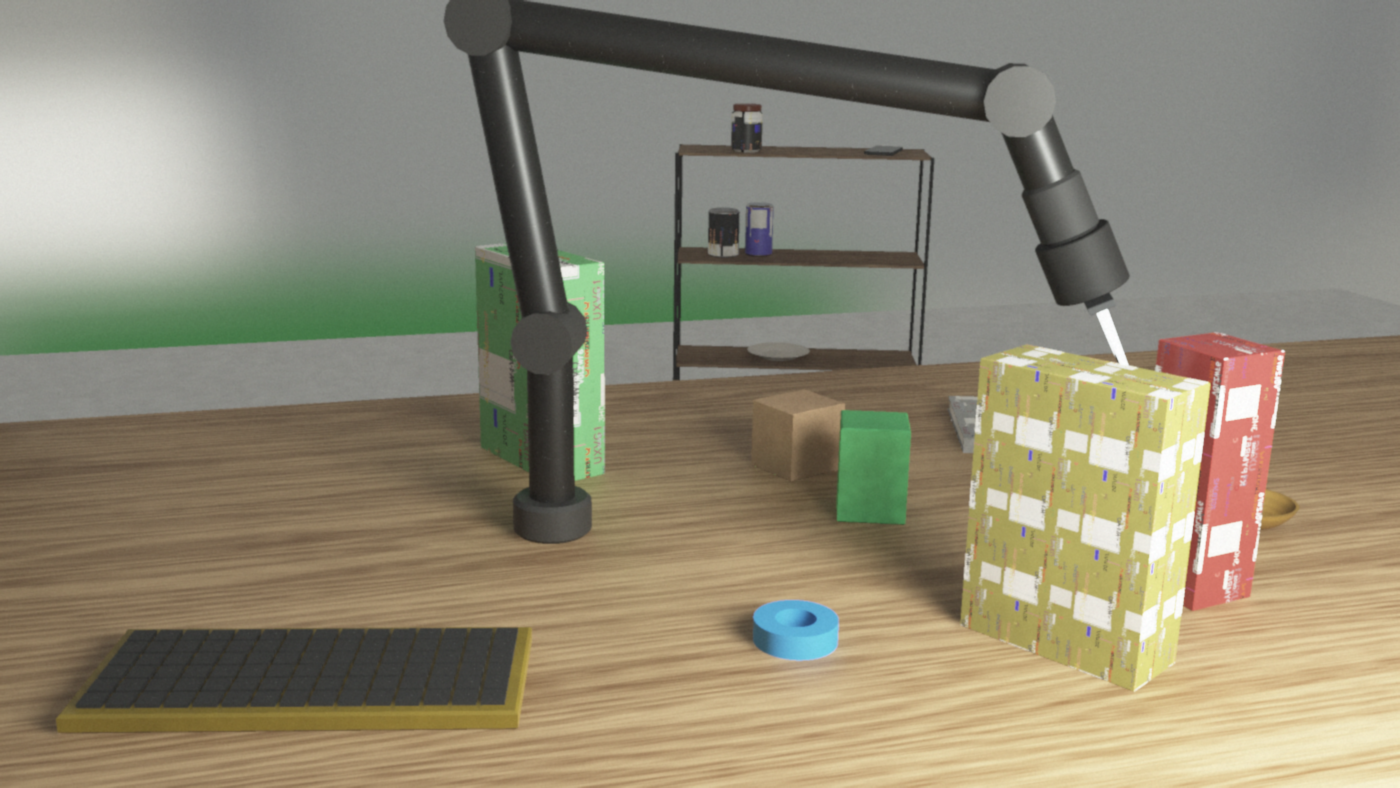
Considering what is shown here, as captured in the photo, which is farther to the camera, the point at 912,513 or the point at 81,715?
the point at 912,513

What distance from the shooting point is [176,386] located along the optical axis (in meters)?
4.813

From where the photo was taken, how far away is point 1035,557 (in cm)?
101.1

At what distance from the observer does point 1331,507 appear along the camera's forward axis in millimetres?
1341

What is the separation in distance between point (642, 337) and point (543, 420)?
14.527 feet

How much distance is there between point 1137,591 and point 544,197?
1.885 ft

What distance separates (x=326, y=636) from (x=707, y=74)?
530mm

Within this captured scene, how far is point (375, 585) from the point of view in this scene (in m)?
1.128

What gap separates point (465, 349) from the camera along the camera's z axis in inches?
211.86

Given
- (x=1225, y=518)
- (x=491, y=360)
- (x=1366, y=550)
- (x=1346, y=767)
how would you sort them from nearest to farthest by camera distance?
(x=1346, y=767) < (x=1225, y=518) < (x=1366, y=550) < (x=491, y=360)

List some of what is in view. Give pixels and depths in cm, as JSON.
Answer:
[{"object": "block", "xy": [873, 467], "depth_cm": 126.4}]

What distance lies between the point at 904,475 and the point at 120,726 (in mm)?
695

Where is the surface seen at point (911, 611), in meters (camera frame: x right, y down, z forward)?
(0.171, 0.175, 1.097)

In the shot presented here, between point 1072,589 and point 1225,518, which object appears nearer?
point 1072,589

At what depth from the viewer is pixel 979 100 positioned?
1071 mm

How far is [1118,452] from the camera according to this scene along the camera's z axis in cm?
94.6

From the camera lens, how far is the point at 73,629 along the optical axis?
3.419 feet

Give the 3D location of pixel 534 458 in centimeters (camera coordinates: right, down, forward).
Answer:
(-14.8, 5.8, 121.4)
